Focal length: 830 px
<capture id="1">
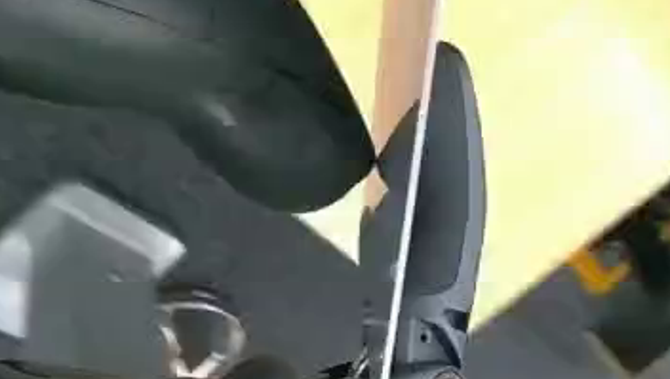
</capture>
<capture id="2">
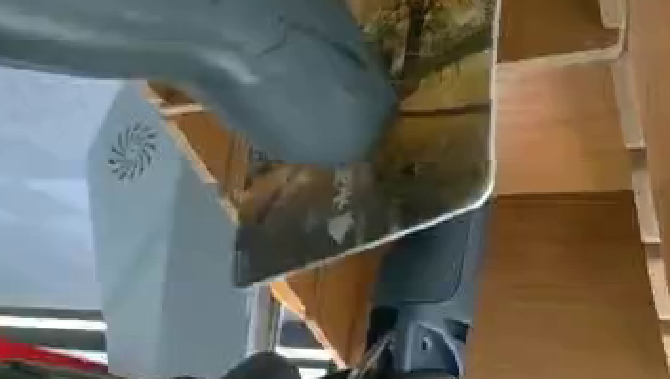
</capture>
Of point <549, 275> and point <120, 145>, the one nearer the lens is point <549, 275>.
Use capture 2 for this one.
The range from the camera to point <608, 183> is 22 centimeters.
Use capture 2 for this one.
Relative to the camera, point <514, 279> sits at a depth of 23 centimeters.
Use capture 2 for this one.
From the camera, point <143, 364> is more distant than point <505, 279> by 90 centimeters.
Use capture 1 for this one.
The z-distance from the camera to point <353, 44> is 37 centimeters.
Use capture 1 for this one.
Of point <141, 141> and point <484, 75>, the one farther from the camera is point <141, 141>.
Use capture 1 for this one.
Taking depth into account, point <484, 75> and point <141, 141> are 98 centimeters apart.
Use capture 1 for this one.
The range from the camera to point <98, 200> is 132 centimeters.
